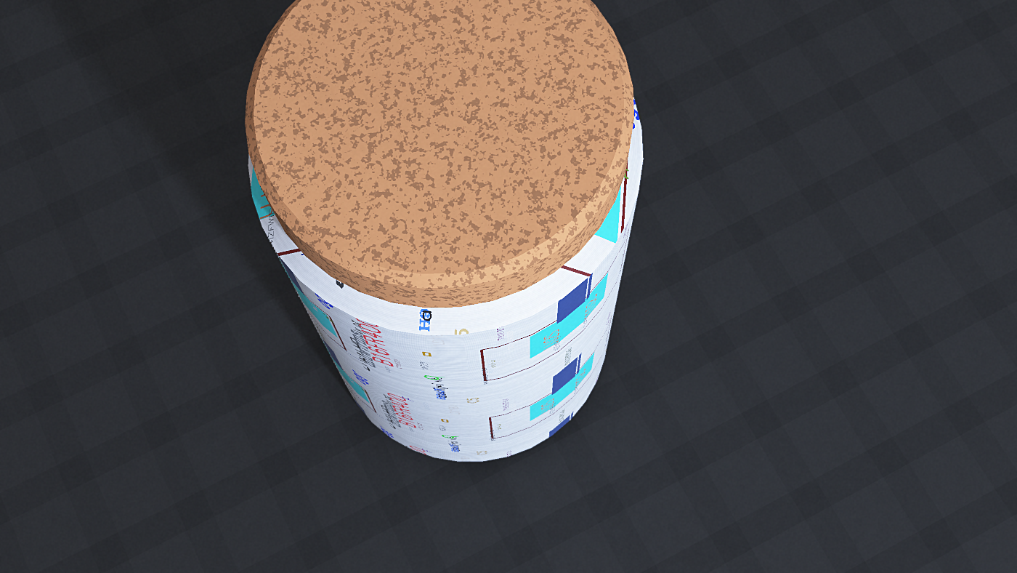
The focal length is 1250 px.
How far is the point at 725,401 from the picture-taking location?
363 millimetres

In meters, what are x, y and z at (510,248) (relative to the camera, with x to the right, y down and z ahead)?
(0.000, -0.007, 0.224)

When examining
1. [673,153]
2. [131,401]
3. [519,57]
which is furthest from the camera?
[673,153]

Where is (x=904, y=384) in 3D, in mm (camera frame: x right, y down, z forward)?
(115, 28, 364)

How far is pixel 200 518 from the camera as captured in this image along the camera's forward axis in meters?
0.35

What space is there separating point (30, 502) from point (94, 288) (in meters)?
0.07

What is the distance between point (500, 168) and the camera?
229 mm

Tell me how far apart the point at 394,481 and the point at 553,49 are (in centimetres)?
16.1

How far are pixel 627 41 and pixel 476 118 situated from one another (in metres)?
0.18

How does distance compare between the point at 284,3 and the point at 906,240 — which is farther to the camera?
the point at 284,3

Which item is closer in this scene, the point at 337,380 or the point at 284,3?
the point at 337,380

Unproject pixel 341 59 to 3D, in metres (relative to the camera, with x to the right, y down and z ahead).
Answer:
(-0.032, -0.043, 0.237)

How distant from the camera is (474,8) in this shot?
0.24 metres

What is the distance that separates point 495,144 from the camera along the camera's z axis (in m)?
0.23

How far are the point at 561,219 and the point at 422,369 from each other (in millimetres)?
56

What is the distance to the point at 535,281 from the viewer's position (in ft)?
0.77

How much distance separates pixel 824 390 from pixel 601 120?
16.3 centimetres

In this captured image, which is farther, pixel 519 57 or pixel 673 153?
pixel 673 153

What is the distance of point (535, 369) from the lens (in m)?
0.28

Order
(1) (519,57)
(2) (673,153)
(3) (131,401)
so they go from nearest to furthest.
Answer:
1. (1) (519,57)
2. (3) (131,401)
3. (2) (673,153)

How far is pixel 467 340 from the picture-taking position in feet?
0.80

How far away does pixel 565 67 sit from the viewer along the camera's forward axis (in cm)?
23.6

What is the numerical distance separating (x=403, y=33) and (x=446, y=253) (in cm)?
4.6
